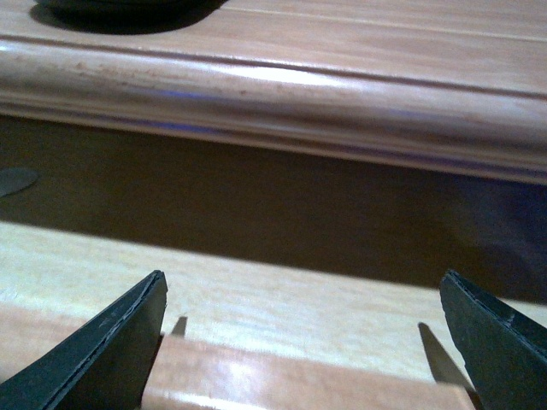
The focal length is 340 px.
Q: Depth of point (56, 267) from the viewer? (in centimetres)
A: I'd estimate 13.8 centimetres.
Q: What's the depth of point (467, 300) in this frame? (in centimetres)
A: Maybe 9.0 centimetres.
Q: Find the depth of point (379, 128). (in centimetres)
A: 9.0 centimetres, roughly.
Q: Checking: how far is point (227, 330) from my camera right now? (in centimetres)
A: About 12.2 centimetres from the camera.
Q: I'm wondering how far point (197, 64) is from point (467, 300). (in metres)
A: My estimate is 0.097 metres.
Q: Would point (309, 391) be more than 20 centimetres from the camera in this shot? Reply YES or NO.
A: NO
